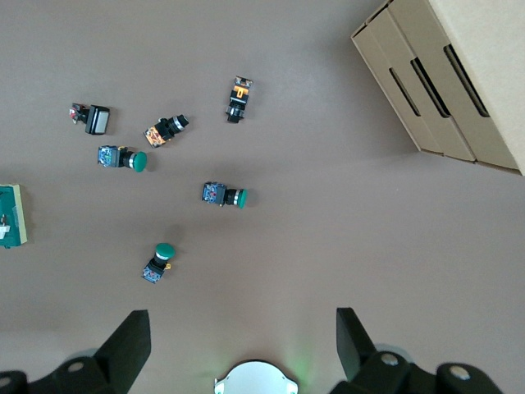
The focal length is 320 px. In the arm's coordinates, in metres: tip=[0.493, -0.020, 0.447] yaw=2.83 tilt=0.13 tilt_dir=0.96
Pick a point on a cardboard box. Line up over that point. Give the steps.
Cardboard box: pixel (432, 70)
Spot straight below the gripper: (265, 172)
Error right in the image ≈ 0.205 m
Error up in the image ≈ 0.152 m
Image right, in the arm's axes = (cos(yaw), sin(yaw)) = (cos(2.83), sin(2.83)) = (-0.952, 0.307)
Image up, in the arm's axes = (-sin(yaw), cos(yaw)) = (-0.307, -0.952)
Move = error right × image right + error up × image up = 0.205 × (-0.952, 0.307) + 0.152 × (-0.307, -0.952) = (-0.242, -0.082) m
Target = tip + move = (0.493, -0.020) + (-0.242, -0.082) = (0.251, -0.102) m
Length of the move = √((-0.242)² + (-0.082)²) = 0.256 m
Lined up before moving (within 0.02 m)? 0.256 ≥ 0.02, so no
